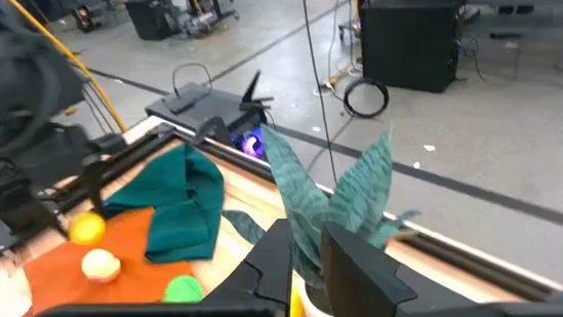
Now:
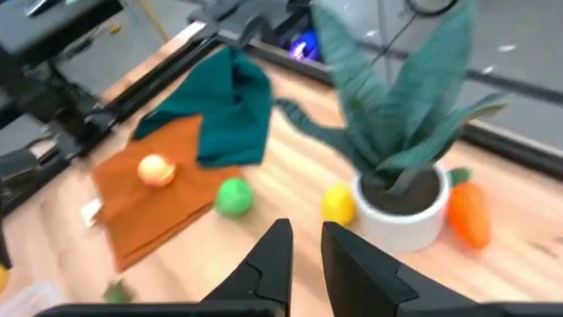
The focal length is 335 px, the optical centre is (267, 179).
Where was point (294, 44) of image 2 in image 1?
[246, 138]
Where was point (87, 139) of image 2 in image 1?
[26, 229]
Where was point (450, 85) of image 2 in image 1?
[378, 200]
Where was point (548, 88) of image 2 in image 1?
[467, 183]
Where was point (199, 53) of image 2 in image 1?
[156, 146]
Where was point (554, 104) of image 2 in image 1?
[473, 197]
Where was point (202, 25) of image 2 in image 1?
[161, 119]
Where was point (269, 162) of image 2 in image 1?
[219, 259]
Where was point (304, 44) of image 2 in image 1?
[254, 139]
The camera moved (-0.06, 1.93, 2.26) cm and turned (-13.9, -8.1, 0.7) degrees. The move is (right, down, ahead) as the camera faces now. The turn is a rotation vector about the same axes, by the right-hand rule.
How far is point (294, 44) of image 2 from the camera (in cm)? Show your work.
In image 1: (246, 138)
Lens distortion: small
Without the rotation = (246, 138) rotated by (13.9, 8.1, -0.7) degrees = (293, 51)
Disparity in y = 51 − 44 = 7 px, too small to triangulate
Depth ≈ 118.9 cm
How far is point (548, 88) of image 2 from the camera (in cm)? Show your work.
In image 1: (467, 183)
Lens distortion: small
Without the rotation = (467, 183) rotated by (13.9, 8.1, -0.7) degrees = (545, 93)
Disparity in y = 93 − 88 = 5 px, too small to triangulate
Depth ≈ 139.9 cm
